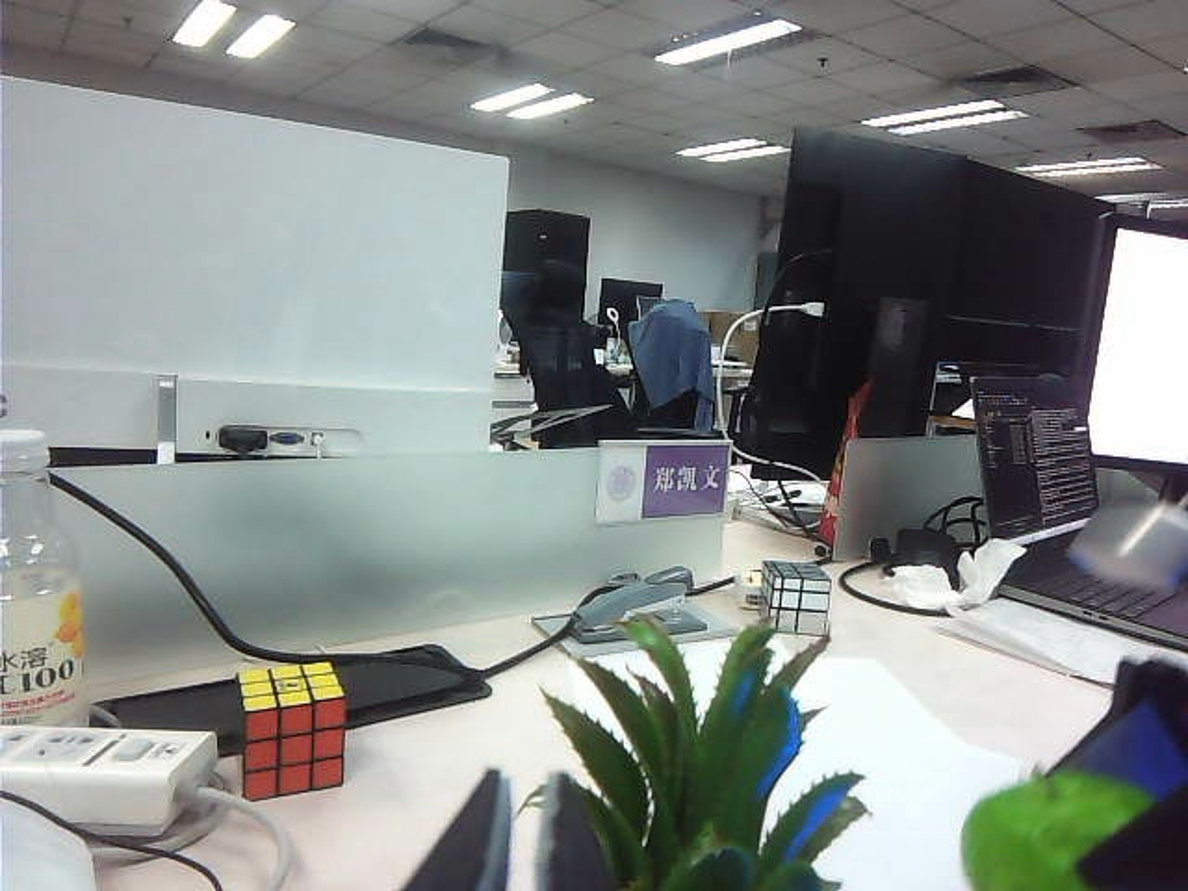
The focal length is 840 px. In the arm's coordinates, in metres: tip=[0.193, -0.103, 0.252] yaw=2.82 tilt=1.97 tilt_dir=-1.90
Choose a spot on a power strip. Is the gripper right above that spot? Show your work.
Power strip: at (114, 780)
Spot straight below the gripper: below the picture
Offset right in the picture ≈ -0.241 m
Offset up in the picture ≈ 0.325 m
Picture right, in the arm's axes = (cos(yaw), sin(yaw)) = (cos(2.82), sin(2.82)) = (-0.949, 0.316)
Picture up, in the arm's axes = (-sin(yaw), cos(yaw)) = (-0.316, -0.949)
Move = offset right × picture right + offset up × picture up = -0.241 × (-0.949, 0.316) + 0.325 × (-0.316, -0.949) = (0.126, -0.385) m
Goal = tip + move = (0.193, -0.103) + (0.126, -0.385) = (0.319, -0.488) m
Distance to move = √(0.126² + (-0.385)²) = 0.405 m
Lined up (within 0.02 m)? 0.405 ≥ 0.02, so no
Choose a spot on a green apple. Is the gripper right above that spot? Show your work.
Green apple: at (1025, 836)
Spot straight below the gripper: below the picture
Offset right in the picture ≈ 0.165 m
Offset up in the picture ≈ 0.201 m
Picture right, in the arm's axes = (cos(yaw), sin(yaw)) = (cos(2.82), sin(2.82)) = (-0.949, 0.316)
Picture up, in the arm's axes = (-sin(yaw), cos(yaw)) = (-0.316, -0.949)
Move = offset right × picture right + offset up × picture up = 0.165 × (-0.949, 0.316) + 0.201 × (-0.316, -0.949) = (-0.220, -0.139) m
Goal = tip + move = (0.193, -0.103) + (-0.220, -0.139) = (-0.027, -0.242) m
Distance to move = √((-0.220)² + (-0.139)²) = 0.260 m
Lined up (within 0.02 m)? 0.260 ≥ 0.02, so no
